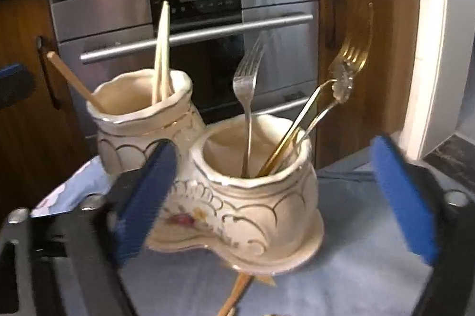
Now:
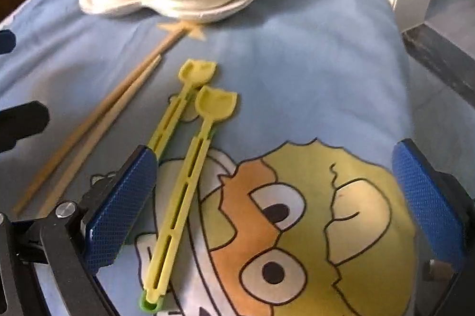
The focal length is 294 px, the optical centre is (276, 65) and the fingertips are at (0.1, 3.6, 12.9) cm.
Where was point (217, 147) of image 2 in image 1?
out of view
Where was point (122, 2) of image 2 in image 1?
[180, 242]
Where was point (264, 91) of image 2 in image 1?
out of view
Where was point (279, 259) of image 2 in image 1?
out of view
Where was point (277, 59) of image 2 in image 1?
[350, 305]
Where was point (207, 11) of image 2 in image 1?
[279, 267]
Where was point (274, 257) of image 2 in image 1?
out of view
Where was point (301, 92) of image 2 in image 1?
out of view
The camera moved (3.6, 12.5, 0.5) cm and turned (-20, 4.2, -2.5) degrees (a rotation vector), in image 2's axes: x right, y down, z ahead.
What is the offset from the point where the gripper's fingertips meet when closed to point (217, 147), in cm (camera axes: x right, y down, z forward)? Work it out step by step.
Match in image 1: out of view, so can't triangulate
Depth by eye ≈ 15.9 cm
Right of the camera ≈ -3.3 cm
Down from the camera ≈ 4.6 cm
Offset = (right, down, depth) - fingertips = (-3.3, 4.6, 15.9) - (0.1, 3.6, 12.9) = (-3.4, 1.0, 3.0) cm
If I closed now, would that point be between the fingertips? no
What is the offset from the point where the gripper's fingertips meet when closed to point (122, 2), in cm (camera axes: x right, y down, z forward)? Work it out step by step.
Match in image 1: (180, 242)
Lens distortion: too large to triangulate
Depth by eye ≈ 23.5 cm
Right of the camera ≈ -13.8 cm
Down from the camera ≈ -5.7 cm
Offset = (right, down, depth) - fingertips = (-13.8, -5.7, 23.5) - (0.1, 3.6, 12.9) = (-13.9, -9.3, 10.6) cm
If I closed now, would that point be between the fingertips? no
